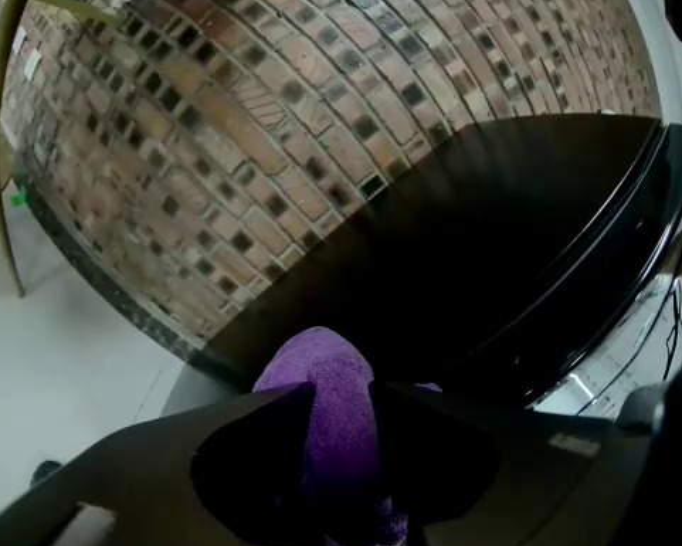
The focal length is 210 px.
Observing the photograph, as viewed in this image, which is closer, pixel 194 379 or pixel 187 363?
pixel 194 379

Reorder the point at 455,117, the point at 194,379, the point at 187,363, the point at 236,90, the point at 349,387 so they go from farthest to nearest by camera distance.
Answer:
1. the point at 187,363
2. the point at 194,379
3. the point at 455,117
4. the point at 236,90
5. the point at 349,387

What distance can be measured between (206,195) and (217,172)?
0.188 ft

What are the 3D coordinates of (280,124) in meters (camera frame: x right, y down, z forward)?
(-0.117, -0.288, 0.353)

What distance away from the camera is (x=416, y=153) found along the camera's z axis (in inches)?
15.75

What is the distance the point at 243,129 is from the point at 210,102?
0.305 ft

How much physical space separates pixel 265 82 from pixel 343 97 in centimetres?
15.3

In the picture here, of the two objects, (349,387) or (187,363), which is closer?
(349,387)

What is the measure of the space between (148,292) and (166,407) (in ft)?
1.174

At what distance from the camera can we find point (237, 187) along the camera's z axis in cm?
40.4

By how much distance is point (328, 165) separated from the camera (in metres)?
0.401

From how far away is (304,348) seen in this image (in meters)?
0.107

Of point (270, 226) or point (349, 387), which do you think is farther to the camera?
point (270, 226)

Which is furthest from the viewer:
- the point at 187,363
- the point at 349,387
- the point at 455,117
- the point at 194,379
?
the point at 187,363

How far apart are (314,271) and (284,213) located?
0.495ft

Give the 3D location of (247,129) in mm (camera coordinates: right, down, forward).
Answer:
(-182, -281, 350)

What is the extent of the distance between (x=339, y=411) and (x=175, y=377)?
78.2cm

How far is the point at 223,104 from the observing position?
0.319 metres

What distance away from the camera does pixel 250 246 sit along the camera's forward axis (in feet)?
1.539

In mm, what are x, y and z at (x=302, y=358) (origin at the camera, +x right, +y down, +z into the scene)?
(-19, 43, 103)

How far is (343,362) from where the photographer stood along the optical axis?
3.97 inches

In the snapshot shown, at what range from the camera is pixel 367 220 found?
1.251 feet

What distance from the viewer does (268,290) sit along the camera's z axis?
1.666ft
